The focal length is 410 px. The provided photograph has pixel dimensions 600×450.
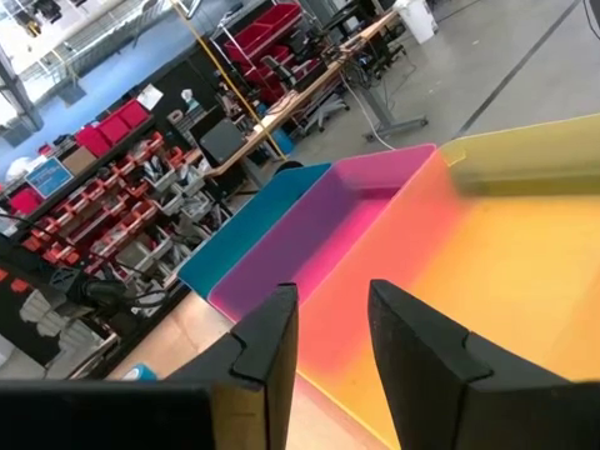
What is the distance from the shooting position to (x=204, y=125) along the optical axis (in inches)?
89.04

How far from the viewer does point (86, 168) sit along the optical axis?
83.97 inches

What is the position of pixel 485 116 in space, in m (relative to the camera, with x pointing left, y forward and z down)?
(-1.140, 2.476, -0.664)

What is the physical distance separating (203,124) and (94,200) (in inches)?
28.62

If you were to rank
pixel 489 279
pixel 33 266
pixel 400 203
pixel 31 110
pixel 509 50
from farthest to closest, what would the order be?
pixel 31 110 → pixel 509 50 → pixel 33 266 → pixel 400 203 → pixel 489 279

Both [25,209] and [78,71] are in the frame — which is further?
[78,71]

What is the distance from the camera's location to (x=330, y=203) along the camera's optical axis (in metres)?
0.535

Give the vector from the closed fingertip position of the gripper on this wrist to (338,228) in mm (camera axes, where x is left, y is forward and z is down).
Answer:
(-42, 426, -15)

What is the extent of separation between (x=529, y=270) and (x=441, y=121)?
2.749m

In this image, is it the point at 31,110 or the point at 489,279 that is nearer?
the point at 489,279

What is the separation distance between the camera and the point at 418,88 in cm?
372.2

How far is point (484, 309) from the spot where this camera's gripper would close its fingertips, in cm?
22.2

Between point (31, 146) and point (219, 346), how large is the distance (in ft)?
17.138

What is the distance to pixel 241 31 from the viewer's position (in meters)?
4.784

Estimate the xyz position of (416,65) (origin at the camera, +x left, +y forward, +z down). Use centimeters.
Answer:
(-126.0, 434.3, -172.0)

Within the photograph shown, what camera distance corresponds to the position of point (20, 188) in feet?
6.951

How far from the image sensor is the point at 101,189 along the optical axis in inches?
84.80

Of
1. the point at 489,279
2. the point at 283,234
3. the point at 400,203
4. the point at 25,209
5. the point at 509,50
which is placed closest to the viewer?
the point at 489,279

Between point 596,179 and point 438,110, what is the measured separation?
9.687ft

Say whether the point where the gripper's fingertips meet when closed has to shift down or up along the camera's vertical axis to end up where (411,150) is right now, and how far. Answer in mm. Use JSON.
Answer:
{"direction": "up", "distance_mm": 97}

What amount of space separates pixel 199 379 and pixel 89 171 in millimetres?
2383

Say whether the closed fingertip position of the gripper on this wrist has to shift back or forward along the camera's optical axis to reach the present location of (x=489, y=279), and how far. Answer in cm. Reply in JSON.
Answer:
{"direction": "forward", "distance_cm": 19.9}

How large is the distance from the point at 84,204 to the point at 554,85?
2674 millimetres

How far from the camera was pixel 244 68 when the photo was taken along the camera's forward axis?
4.712 meters

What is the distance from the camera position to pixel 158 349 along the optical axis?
2.017ft

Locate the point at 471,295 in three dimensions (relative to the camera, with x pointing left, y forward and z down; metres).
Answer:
(-0.130, 0.306, 0.054)

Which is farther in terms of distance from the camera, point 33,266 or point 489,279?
point 33,266
